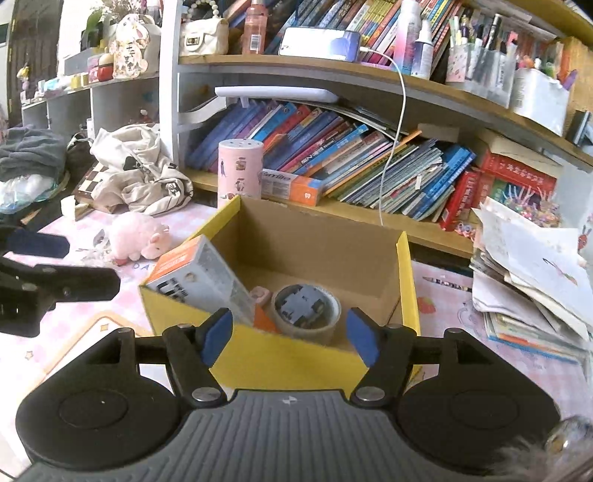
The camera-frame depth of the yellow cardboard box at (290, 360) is 20.4 centimetres.
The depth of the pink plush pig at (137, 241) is 39.0 centimetres.
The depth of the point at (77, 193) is 51.7 centimetres.
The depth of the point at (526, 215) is 43.7 centimetres.
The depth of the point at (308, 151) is 57.5 centimetres.
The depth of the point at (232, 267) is 42.5 centimetres.
